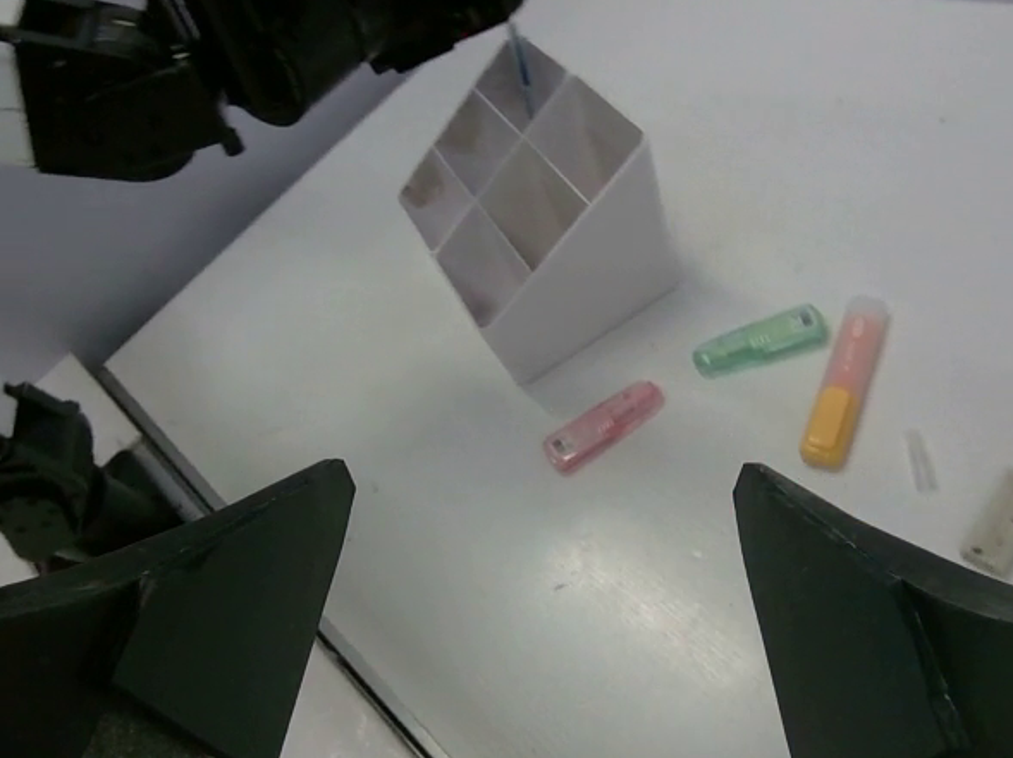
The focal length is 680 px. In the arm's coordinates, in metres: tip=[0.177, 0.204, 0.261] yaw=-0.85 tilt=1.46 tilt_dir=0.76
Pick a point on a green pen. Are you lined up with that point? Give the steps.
Green pen: pixel (793, 332)
Going straight down, the gripper lands at: (718, 682)
Error right in the image ≈ 0.073 m
Error up in the image ≈ 0.202 m
Image right, in the arm's axes = (cos(yaw), sin(yaw)) = (cos(-0.85), sin(-0.85)) = (0.660, -0.751)
Image up, in the arm's axes = (-sin(yaw), cos(yaw)) = (0.751, 0.660)
Move = error right × image right + error up × image up = 0.073 × (0.660, -0.751) + 0.202 × (0.751, 0.660) = (0.200, 0.078) m
Target = tip + move = (0.177, 0.204) + (0.200, 0.078) = (0.377, 0.282) m
Distance to move = √(0.200² + 0.078²) = 0.215 m
Lined up (within 0.02 m)? 0.215 ≥ 0.02, so no
